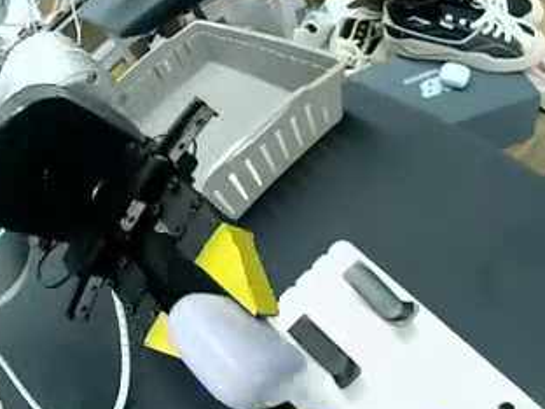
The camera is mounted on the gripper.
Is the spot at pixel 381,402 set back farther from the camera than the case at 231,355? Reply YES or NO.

YES

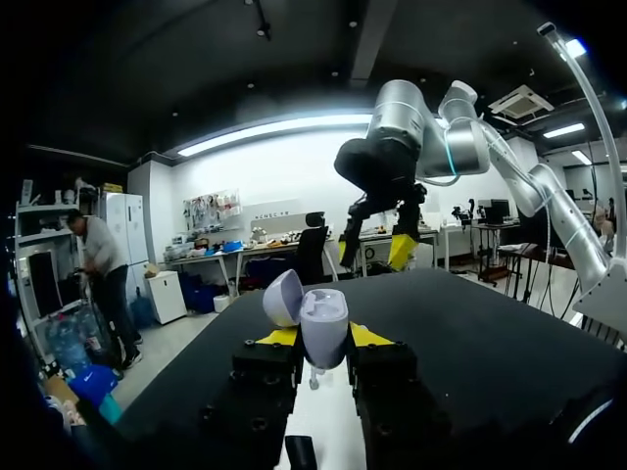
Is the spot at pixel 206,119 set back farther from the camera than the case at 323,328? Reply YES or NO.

YES

